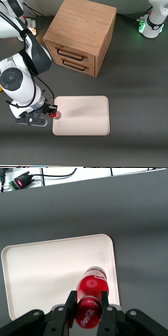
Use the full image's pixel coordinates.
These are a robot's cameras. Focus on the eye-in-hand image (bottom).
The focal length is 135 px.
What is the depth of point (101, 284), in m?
0.20
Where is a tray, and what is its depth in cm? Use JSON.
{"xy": [45, 273], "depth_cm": 45.6}
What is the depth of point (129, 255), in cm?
43.9
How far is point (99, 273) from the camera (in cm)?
25.2
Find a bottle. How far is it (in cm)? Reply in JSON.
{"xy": [92, 299], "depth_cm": 14.5}
